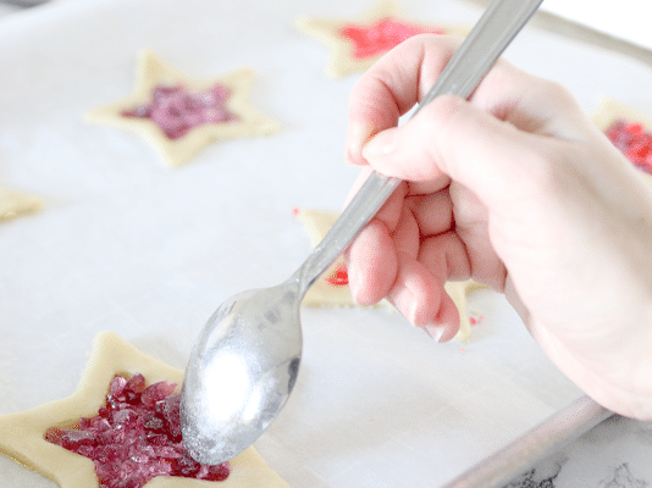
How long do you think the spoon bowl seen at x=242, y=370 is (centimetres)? 5.1 cm.
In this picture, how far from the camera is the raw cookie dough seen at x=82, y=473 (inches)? 12.0 in.
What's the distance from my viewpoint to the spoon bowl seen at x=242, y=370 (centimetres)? 29.4 cm.
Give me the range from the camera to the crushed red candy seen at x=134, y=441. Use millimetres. 310 mm.
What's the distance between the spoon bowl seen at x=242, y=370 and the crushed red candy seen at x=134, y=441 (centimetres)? 3.8 cm.
